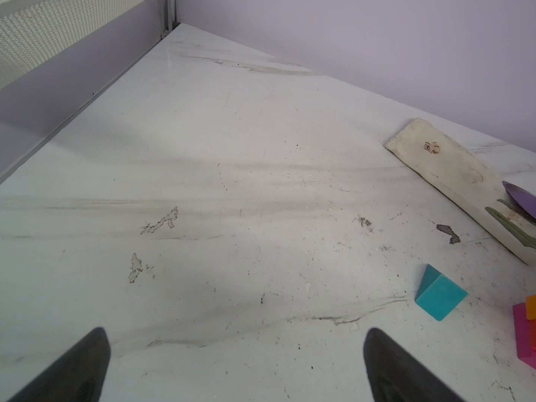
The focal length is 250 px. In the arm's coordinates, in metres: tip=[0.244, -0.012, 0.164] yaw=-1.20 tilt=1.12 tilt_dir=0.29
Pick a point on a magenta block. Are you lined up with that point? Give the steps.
Magenta block: at (527, 355)
Where the gripper would land if it went straight down: (207, 380)
Offset right in the image ≈ 0.325 m
Offset up in the image ≈ 0.019 m
Image right, in the arm's axes = (cos(yaw), sin(yaw)) = (cos(-1.20), sin(-1.20)) = (0.362, -0.932)
Image up, in the arm's axes = (-sin(yaw), cos(yaw)) = (0.932, 0.362)
Move = offset right * image right + offset up * image up = 0.325 * (0.362, -0.932) + 0.019 * (0.932, 0.362) = (0.135, -0.296) m
Target = tip + move = (0.244, -0.012) + (0.135, -0.296) = (0.379, -0.308) m
Distance to move = sqrt(0.135^2 + (-0.296)^2) = 0.325 m
Lined up (within 0.02 m)? 0.325 >= 0.02, so no
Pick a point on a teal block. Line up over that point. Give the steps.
Teal block: at (439, 294)
Where the gripper would land if it went straight down: (207, 380)
Offset right in the image ≈ 0.243 m
Offset up in the image ≈ 0.071 m
Image right, in the arm's axes = (cos(yaw), sin(yaw)) = (cos(-1.20), sin(-1.20)) = (0.362, -0.932)
Image up, in the arm's axes = (-sin(yaw), cos(yaw)) = (0.932, 0.362)
Move = offset right * image right + offset up * image up = 0.243 * (0.362, -0.932) + 0.071 * (0.932, 0.362) = (0.154, -0.201) m
Target = tip + move = (0.244, -0.012) + (0.154, -0.201) = (0.398, -0.213) m
Distance to move = sqrt(0.154^2 + (-0.201)^2) = 0.253 m
Lined up before moving (within 0.02 m)? 0.253 >= 0.02, so no
